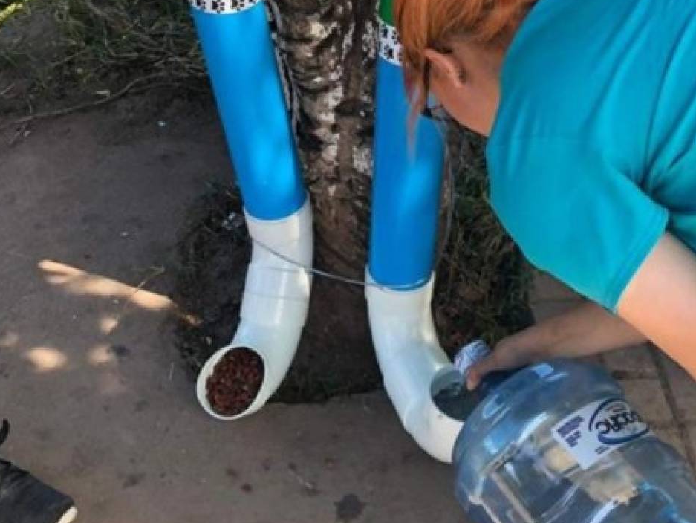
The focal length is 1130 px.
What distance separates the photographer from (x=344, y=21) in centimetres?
253

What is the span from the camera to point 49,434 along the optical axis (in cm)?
292

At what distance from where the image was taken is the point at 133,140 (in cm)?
384

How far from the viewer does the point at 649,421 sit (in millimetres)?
2785

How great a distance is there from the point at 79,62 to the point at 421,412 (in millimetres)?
2153

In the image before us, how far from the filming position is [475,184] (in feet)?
10.8

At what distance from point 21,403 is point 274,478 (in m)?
0.72

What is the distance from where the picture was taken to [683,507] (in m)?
2.42

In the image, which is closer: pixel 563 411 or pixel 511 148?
pixel 511 148

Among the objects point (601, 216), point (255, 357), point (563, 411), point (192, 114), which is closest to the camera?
point (601, 216)

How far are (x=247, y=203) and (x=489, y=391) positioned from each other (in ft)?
2.49

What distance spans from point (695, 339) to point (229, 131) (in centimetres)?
148

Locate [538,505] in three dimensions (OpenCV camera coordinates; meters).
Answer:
(0.41, 0.53, 2.45)

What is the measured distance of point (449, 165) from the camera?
267 cm

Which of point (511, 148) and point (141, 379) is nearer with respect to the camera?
point (511, 148)

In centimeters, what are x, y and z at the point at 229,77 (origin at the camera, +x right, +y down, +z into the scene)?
(-26, -40, 248)

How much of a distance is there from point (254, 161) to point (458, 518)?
3.15ft

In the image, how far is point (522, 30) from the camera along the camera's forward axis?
1480mm

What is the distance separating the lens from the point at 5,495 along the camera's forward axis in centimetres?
271

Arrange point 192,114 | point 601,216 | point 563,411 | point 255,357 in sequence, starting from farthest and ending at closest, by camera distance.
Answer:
point 192,114
point 255,357
point 563,411
point 601,216

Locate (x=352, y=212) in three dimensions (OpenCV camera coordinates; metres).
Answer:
(0.01, -0.12, 2.87)

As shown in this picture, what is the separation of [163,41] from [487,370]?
2.31 metres

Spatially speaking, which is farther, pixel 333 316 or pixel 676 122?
pixel 333 316
